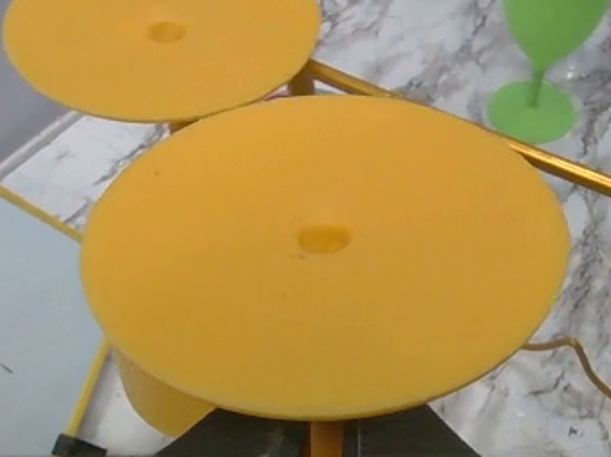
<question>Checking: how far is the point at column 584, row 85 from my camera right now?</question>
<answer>About 24 in.</answer>
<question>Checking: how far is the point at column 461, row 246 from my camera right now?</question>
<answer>About 4 in.</answer>
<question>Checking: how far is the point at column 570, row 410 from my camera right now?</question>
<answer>About 18 in.</answer>
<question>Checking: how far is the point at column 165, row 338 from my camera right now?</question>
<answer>About 4 in.</answer>
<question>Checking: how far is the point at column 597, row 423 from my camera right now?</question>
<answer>About 17 in.</answer>
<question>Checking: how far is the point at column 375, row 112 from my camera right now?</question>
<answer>About 5 in.</answer>
